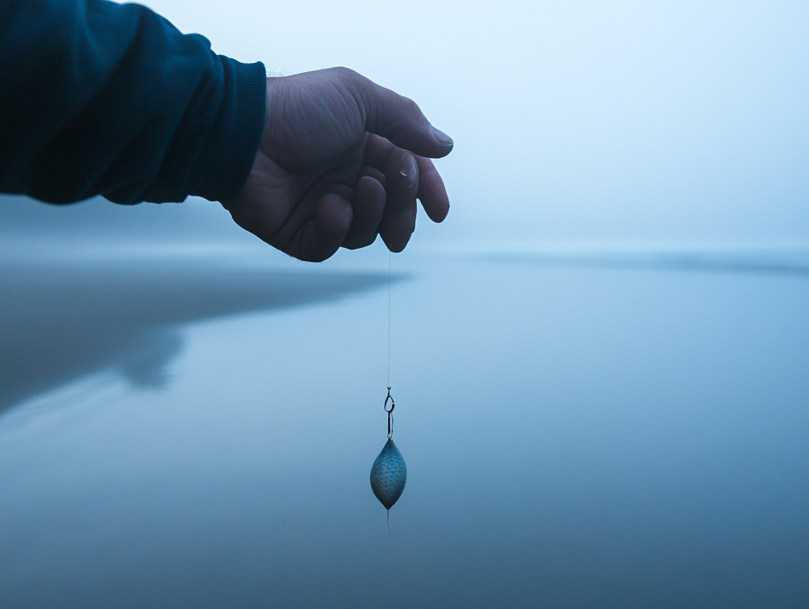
Prompt: Can u tell how long the ribbed cuff is
Response: About 3.3 inches, I think.

